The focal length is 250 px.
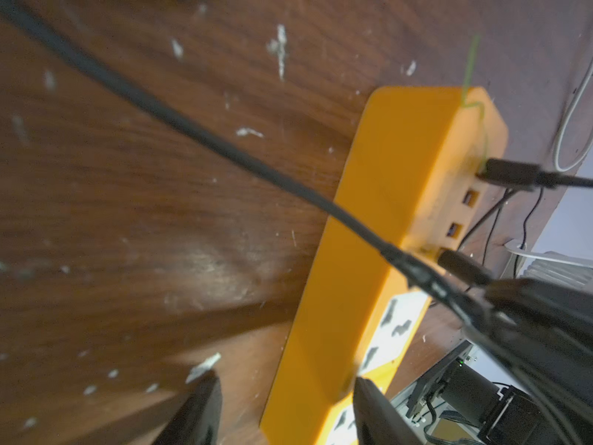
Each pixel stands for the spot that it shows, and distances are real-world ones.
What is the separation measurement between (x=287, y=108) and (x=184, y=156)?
0.106 ft

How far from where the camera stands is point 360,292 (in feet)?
0.28

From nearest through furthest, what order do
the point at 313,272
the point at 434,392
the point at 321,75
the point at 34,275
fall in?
the point at 34,275, the point at 321,75, the point at 313,272, the point at 434,392

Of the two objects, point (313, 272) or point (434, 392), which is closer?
point (313, 272)

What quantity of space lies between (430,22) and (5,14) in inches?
4.56

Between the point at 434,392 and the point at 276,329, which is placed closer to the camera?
the point at 276,329

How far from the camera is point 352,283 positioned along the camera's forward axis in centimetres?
8.7

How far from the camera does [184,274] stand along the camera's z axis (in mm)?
71

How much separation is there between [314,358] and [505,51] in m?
0.17

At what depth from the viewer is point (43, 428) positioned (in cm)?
5.7

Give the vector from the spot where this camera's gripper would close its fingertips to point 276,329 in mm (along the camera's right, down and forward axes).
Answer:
(-4, -14, 10)

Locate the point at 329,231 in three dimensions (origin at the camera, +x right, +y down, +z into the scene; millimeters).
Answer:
(12, 4, 95)

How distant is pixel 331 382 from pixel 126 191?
88 mm

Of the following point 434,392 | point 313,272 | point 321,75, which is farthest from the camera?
point 434,392

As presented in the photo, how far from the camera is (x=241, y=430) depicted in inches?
4.34

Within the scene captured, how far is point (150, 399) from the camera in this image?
7.7 centimetres

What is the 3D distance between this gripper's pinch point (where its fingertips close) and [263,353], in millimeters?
14

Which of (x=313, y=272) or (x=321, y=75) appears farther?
(x=313, y=272)

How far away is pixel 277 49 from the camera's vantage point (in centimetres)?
6.7

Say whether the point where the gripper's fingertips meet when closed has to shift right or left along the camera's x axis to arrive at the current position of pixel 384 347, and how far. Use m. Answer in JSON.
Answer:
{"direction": "right", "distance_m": 0.039}

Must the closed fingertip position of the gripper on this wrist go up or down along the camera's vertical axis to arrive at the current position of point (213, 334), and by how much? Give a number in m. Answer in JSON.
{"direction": "up", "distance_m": 0.019}

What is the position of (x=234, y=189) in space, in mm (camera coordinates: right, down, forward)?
(-18, -9, 72)

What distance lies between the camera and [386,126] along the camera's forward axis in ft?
0.28

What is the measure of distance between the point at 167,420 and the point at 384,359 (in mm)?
85

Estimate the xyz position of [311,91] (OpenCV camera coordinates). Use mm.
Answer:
(4, -36, 77)

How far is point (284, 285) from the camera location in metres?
0.10

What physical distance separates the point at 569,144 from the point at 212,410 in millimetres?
439
